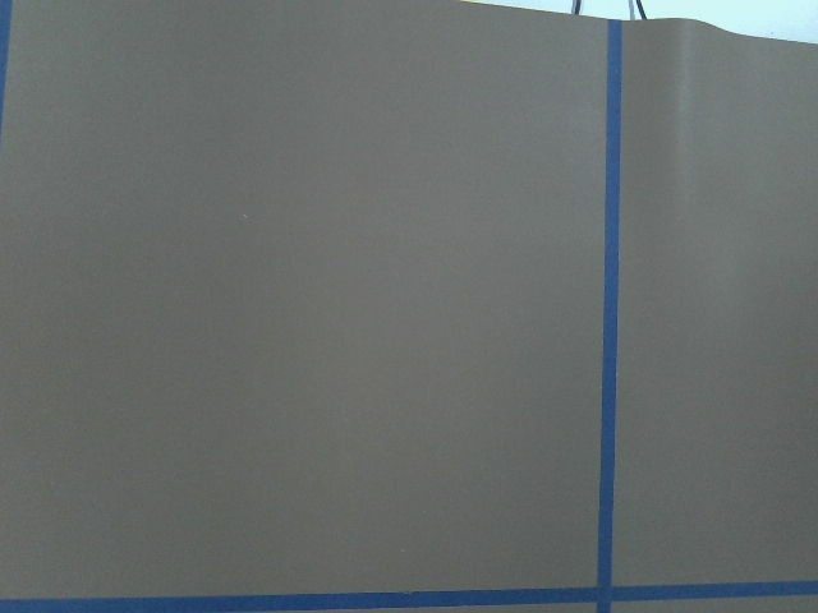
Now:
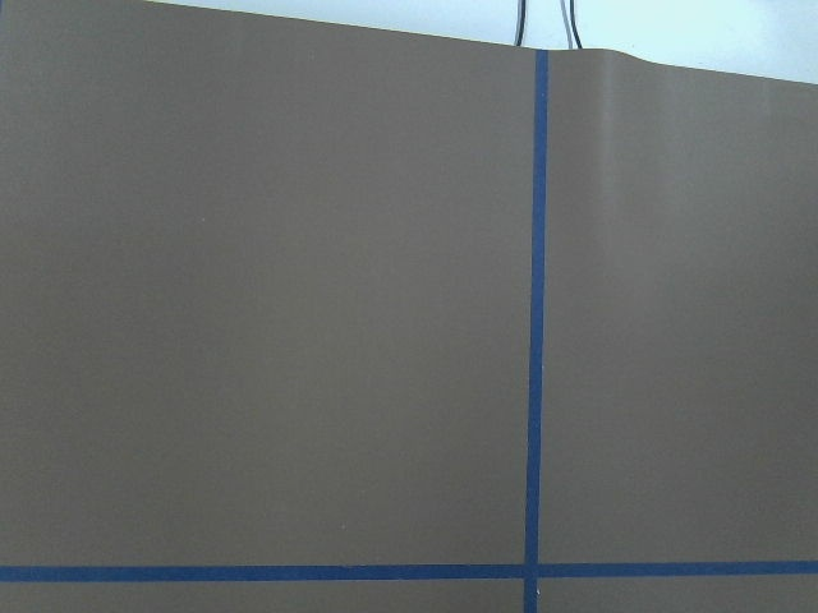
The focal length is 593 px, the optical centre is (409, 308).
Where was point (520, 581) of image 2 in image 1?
[593, 606]
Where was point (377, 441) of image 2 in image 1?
[438, 456]
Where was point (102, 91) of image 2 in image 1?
[131, 71]
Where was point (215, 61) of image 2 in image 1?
[254, 37]
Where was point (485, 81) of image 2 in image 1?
[551, 55]
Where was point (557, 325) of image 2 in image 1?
[632, 326]
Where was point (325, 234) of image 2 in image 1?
[378, 229]
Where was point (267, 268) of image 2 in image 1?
[316, 268]
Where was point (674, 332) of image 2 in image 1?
[758, 333]
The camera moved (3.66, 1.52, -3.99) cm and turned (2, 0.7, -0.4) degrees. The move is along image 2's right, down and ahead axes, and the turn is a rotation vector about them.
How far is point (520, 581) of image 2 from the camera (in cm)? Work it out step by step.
Match in image 1: (593, 606)
Lens distortion: small
Without the rotation = (593, 606) rotated by (-2, -0.7, 0.4) degrees = (586, 633)
Disparity in x = 586 - 520 = 66 px
Pixels from centre = 586 - 409 = 177 px
Depth = (focal length * move right - pixels from centre * move ahead) / disparity = (593 * 3.66 - 177 * (-3.99)) / 66 = (2170.38 - (-706.23)) / 66 = 2876.61 / 66 = 43.6 cm
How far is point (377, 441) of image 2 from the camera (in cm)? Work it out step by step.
Match in image 1: (438, 456)
Lens distortion: small
Without the rotation = (438, 456) rotated by (-2, -0.7, 0.4) degrees = (430, 478)
Disparity in x = 430 - 377 = 53 px
Pixels from centre = 430 - 409 = 21 px
Depth = (focal length * move right - pixels from centre * move ahead) / disparity = (593 * 3.66 - 21 * (-3.99)) / 53 = (2170.38 - (-83.79)) / 53 = 2254.17 / 53 = 42.5 cm
